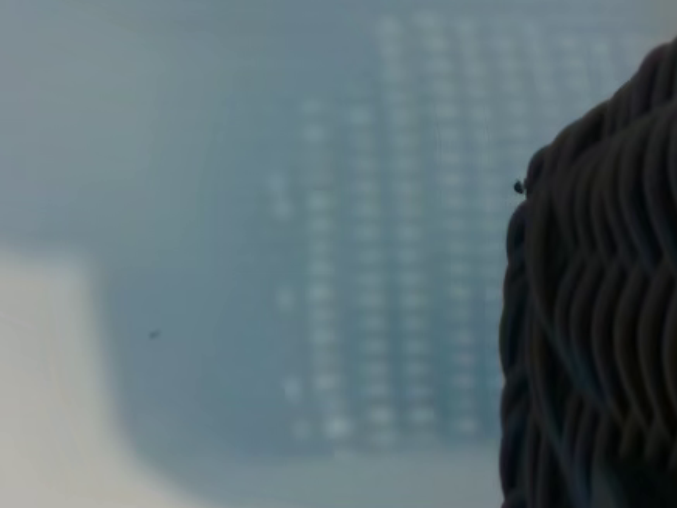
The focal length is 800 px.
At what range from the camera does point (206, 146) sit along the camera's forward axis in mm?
217

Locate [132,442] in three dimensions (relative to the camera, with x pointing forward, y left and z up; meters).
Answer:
(0.214, 0.055, -0.050)

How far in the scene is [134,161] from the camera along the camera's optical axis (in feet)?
0.695

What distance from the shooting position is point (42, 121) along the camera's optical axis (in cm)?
20.6

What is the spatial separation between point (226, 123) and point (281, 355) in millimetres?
66

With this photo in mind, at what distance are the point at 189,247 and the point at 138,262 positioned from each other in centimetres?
1.4

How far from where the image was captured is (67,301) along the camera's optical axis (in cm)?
20.9

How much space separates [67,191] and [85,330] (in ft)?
0.120

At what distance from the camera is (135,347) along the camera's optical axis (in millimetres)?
213

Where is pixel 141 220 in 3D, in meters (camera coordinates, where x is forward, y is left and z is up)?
(0.213, 0.052, 0.009)

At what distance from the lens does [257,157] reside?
220 millimetres

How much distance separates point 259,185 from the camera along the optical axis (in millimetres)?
221

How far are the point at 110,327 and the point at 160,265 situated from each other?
0.021m

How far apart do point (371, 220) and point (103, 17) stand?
9.0 cm

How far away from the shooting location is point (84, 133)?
0.685ft

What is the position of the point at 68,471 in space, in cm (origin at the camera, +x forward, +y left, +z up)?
(21.0, 7.0, -5.7)

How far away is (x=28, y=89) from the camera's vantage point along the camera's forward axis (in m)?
0.206
